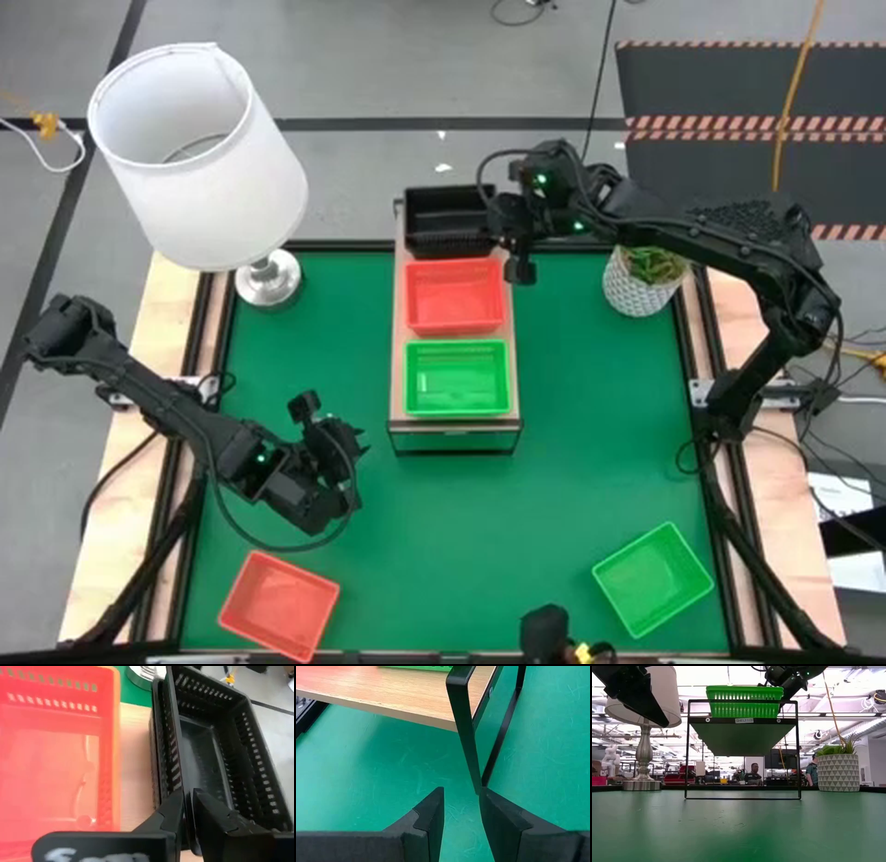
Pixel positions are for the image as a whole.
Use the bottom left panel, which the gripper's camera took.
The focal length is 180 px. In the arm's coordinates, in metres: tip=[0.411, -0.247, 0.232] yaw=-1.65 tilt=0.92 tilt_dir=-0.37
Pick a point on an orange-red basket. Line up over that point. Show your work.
Orange-red basket: pixel (55, 759)
Where the gripper would land: (151, 820)
Error right in the image ≈ -0.099 m
Error up in the image ≈ 0.049 m
Image right, in the arm's axes = (cos(yaw), sin(yaw)) = (cos(-1.65), sin(-1.65)) = (-0.079, -0.997)
Image up, in the arm's axes = (-sin(yaw), cos(yaw)) = (0.997, -0.079)
Move = error right × image right + error up × image up = -0.099 × (-0.079, -0.997) + 0.049 × (0.997, -0.079) = (0.057, 0.095) m
New position = tip + move = (0.411, -0.247) + (0.057, 0.095) = (0.468, -0.152) m
Distance to move = √(0.057² + 0.095²) = 0.111 m
Lined up before the move (within 0.02 m)? 0.111 ≥ 0.02, so no
